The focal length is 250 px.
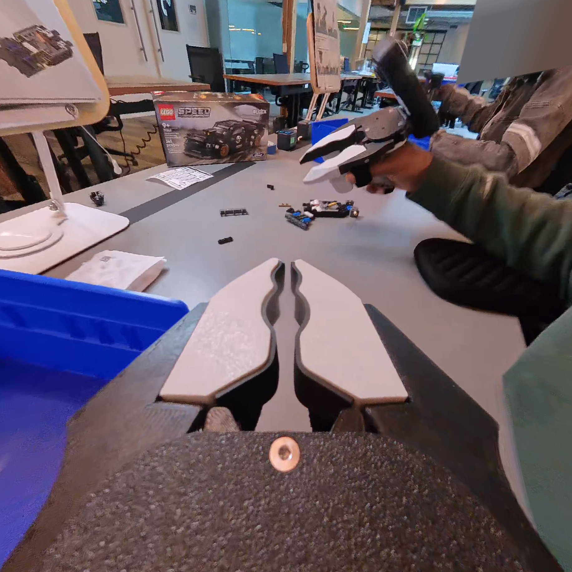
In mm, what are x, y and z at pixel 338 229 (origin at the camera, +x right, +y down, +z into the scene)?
(93, -100, 440)

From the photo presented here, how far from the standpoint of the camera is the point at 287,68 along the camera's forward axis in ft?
13.205

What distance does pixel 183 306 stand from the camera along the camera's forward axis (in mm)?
153

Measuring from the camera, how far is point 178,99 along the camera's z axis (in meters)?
0.538

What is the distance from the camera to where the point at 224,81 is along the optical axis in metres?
3.483

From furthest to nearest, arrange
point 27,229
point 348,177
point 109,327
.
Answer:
point 27,229
point 348,177
point 109,327

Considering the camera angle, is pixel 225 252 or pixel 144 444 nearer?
pixel 144 444

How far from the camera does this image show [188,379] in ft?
0.222

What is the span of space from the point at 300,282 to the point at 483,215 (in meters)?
0.356

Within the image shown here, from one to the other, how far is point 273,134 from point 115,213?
2.546 ft

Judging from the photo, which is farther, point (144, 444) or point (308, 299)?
point (308, 299)

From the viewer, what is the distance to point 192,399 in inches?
2.48

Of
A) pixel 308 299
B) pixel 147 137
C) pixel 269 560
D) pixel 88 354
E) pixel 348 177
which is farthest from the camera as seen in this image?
pixel 147 137

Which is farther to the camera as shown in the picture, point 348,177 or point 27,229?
point 27,229

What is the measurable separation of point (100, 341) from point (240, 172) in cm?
55.4

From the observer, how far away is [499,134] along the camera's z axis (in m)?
0.813

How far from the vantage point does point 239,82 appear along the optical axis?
125.91 inches

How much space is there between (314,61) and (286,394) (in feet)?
3.908

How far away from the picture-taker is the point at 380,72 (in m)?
0.271

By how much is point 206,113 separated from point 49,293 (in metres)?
0.577

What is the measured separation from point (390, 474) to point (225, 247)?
366mm

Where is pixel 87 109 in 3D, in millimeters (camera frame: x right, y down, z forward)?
(-262, -233, 331)

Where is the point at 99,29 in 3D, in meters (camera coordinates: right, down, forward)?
(-2.652, -3.648, 3.538)
